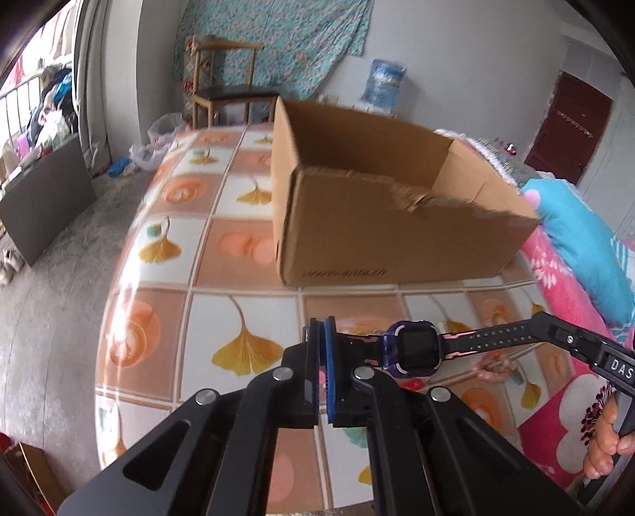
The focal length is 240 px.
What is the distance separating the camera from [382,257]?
19.7cm

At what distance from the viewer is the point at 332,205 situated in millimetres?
147

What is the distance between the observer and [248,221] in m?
0.259

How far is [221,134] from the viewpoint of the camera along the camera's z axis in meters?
0.411

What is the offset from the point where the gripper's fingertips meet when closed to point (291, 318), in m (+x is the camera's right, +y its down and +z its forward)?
(-0.021, 0.006, 0.063)

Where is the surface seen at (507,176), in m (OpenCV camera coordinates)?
(0.582, -0.278, 0.546)

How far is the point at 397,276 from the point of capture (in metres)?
0.225

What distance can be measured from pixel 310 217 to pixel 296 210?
11mm

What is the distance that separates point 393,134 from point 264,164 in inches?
8.01

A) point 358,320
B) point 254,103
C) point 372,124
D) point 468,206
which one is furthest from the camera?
point 254,103

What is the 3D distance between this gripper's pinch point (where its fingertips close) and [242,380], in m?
0.072

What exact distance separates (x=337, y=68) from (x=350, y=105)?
33.7cm

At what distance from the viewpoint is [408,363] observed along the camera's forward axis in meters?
0.140

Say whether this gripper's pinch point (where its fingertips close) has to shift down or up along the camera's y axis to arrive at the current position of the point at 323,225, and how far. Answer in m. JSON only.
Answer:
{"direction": "up", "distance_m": 0.062}

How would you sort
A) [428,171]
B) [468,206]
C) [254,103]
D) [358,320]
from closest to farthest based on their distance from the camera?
1. [468,206]
2. [358,320]
3. [428,171]
4. [254,103]

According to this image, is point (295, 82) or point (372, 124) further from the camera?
point (295, 82)

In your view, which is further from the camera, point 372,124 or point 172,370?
point 372,124

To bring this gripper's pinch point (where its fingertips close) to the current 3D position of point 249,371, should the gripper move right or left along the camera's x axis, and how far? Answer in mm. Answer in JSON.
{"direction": "left", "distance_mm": 48}

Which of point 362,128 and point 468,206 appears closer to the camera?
point 468,206

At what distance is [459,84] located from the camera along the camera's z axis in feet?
4.626

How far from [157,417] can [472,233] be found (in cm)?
29.4

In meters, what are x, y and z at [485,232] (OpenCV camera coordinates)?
(0.160, -0.033, 0.192)

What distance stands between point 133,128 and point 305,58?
1.248 m

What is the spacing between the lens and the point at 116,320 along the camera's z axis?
154mm

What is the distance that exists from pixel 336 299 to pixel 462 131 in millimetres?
2486

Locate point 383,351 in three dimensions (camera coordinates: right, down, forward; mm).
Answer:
(42, 54, 146)

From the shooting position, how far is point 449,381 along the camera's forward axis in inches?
6.92
